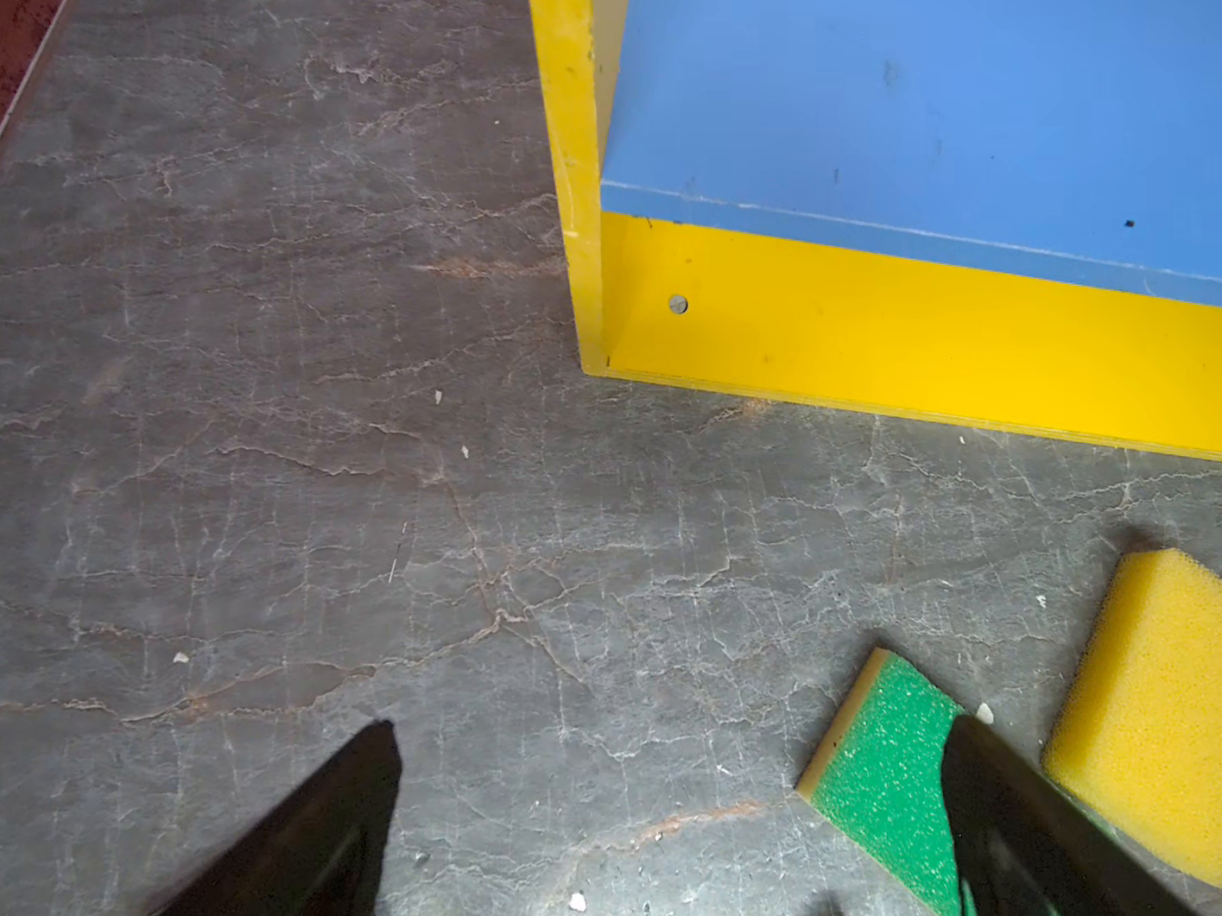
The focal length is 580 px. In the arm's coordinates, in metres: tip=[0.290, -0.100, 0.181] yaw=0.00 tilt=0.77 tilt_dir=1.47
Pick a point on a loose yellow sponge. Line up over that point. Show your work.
Loose yellow sponge: pixel (1166, 715)
Spot straight below the gripper: (631, 662)
Error right in the image: about 0.228 m
Error up in the image: about -0.020 m
Image right, in the arm's axes = (cos(yaw), sin(yaw)) = (cos(0.00), sin(0.00)) = (1.000, 0.000)
Image up, in the arm's axes = (-sin(yaw), cos(yaw)) = (0.000, 1.000)
Move = error right * image right + error up * image up = 0.228 * (1.000, 0.000) + (-0.020) * (0.000, 1.000) = (0.228, -0.020) m
Target = tip + move = (0.290, -0.100) + (0.228, -0.020) = (0.518, -0.120) m
Distance to move = sqrt(0.228^2 + (-0.020)^2) = 0.229 m
Lined up already (within 0.02 m)? 0.229 >= 0.02, so no
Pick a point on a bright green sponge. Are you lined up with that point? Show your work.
Bright green sponge: pixel (881, 767)
Spot straight below the gripper: (631, 662)
Error right in the image: about 0.102 m
Error up in the image: about -0.036 m
Image right, in the arm's axes = (cos(yaw), sin(yaw)) = (cos(0.00), sin(0.00)) = (1.000, 0.000)
Image up, in the arm's axes = (-sin(yaw), cos(yaw)) = (0.000, 1.000)
Move = error right * image right + error up * image up = 0.102 * (1.000, 0.000) + (-0.036) * (0.000, 1.000) = (0.102, -0.036) m
Target = tip + move = (0.290, -0.100) + (0.102, -0.036) = (0.392, -0.136) m
Distance to move = sqrt(0.102^2 + (-0.036)^2) = 0.108 m
Lined up (within 0.02 m)? 0.108 >= 0.02, so no
